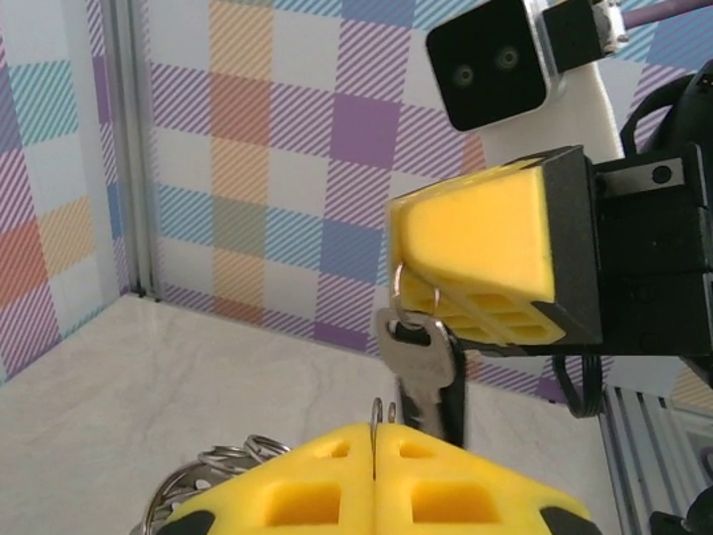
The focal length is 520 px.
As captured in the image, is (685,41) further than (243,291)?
No

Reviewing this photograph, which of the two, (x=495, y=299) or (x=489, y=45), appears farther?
(x=489, y=45)

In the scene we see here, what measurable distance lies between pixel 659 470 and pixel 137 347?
26.42 inches

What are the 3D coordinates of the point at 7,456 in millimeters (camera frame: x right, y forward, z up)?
(-353, 536, -191)

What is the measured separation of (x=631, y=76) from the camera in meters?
0.569

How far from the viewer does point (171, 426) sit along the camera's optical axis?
0.592m

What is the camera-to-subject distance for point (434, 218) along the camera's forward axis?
12.4 centimetres

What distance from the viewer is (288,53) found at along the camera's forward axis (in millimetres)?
659

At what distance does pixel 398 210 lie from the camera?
0.127 m

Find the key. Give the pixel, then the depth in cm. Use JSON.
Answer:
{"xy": [418, 355], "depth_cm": 12.6}

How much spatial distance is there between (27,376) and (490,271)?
68.3 cm

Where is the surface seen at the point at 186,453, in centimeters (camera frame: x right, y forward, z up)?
(-18.1, 56.3, -19.8)

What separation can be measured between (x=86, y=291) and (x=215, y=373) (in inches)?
9.69

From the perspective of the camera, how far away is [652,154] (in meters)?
0.168

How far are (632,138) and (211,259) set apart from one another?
701 millimetres

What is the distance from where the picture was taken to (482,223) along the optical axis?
0.409ft

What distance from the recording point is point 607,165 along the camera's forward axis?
177mm

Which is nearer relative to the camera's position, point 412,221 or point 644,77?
point 412,221
